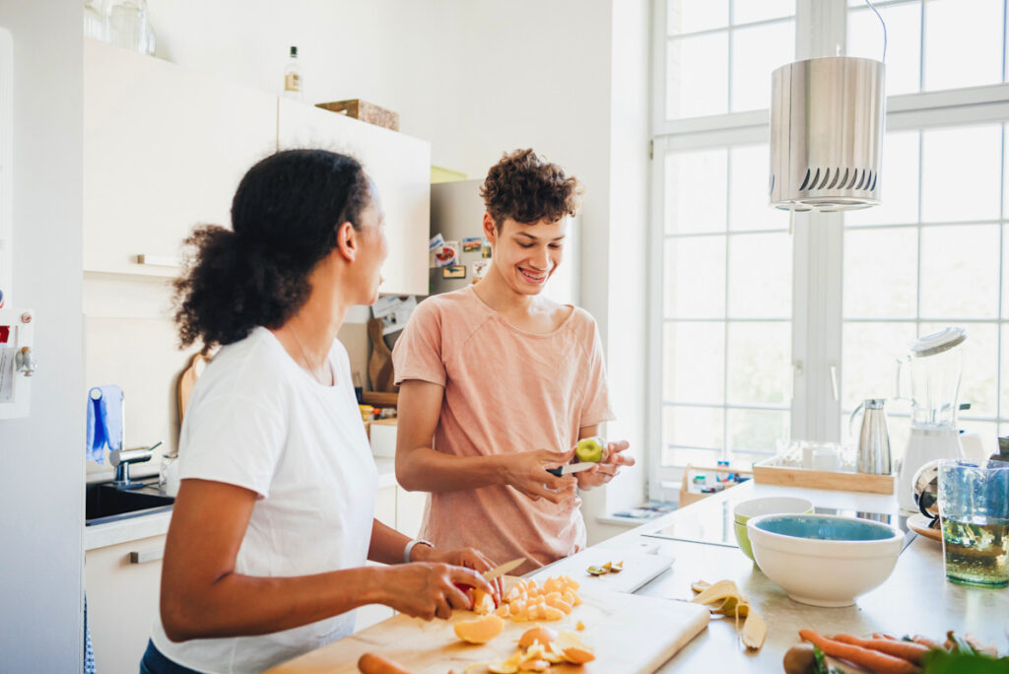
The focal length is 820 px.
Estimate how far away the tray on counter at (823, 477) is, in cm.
229.1
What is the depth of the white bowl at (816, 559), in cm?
119.0
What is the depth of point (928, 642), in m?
0.982
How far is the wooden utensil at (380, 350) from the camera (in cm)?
353.5
